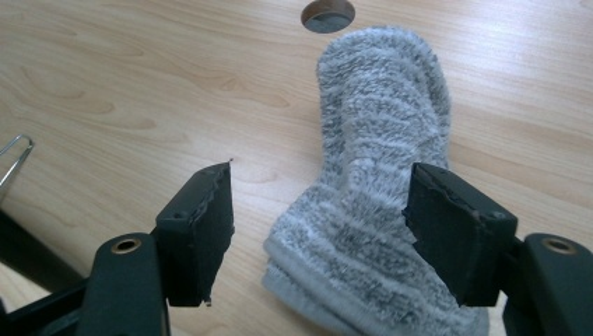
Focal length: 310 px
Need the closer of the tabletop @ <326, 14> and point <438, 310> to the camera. point <438, 310>
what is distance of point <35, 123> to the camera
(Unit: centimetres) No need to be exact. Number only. 27
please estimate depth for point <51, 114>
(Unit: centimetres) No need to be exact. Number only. 27
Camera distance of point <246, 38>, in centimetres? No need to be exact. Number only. 28
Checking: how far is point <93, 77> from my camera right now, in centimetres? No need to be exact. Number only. 29
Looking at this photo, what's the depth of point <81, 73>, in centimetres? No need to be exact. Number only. 29
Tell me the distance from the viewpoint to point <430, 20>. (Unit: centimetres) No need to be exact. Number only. 25
